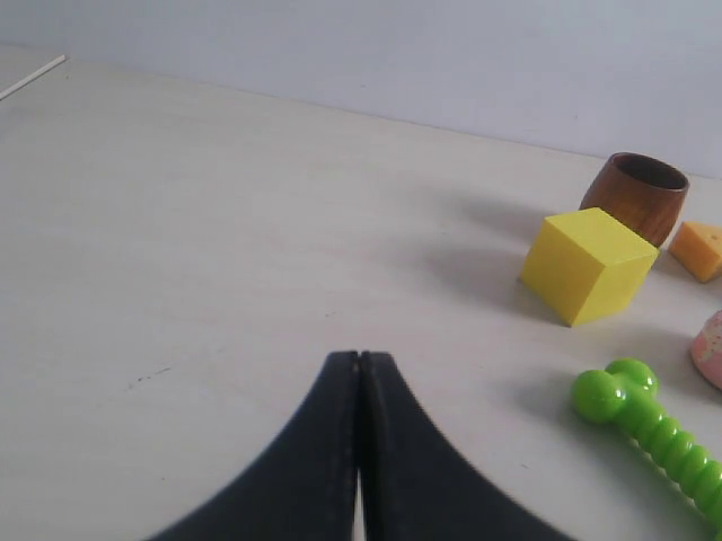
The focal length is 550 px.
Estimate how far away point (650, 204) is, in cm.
44.7
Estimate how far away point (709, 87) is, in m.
0.61
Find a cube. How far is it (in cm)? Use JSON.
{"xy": [588, 264], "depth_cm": 38.0}
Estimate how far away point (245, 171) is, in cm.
50.8
